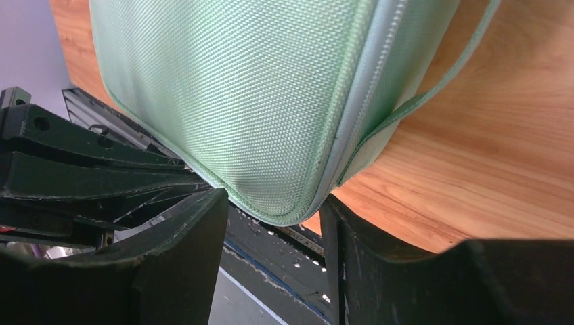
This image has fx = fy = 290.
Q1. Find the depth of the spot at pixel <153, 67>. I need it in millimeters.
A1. Looks like 166 mm.

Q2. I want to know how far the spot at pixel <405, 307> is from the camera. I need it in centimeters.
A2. Maybe 4.8 cm.

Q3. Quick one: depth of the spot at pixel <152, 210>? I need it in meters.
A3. Close to 0.211 m.

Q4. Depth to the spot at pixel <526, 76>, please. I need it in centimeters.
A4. I'd estimate 13.6 cm.

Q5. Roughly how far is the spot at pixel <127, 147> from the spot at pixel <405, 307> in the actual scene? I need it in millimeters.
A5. Straight line: 183 mm.

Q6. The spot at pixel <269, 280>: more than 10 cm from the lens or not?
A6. Yes

